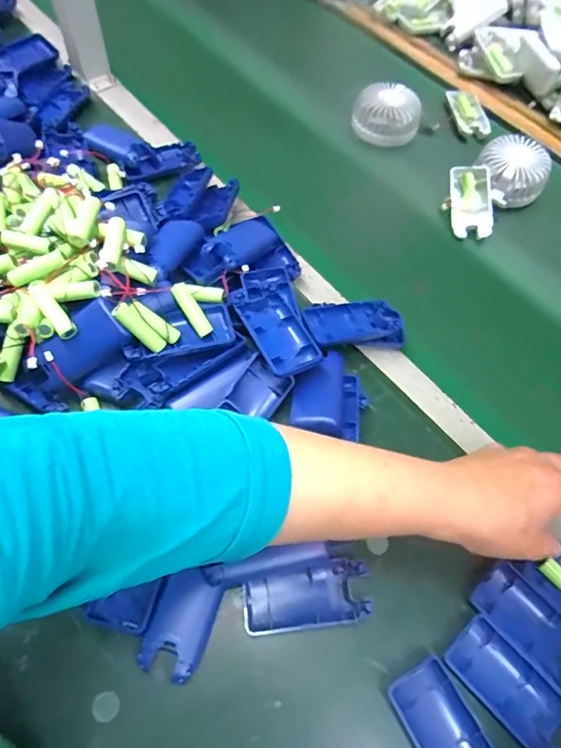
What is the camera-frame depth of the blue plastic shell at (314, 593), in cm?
37.0
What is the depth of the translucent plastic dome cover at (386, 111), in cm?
64.5
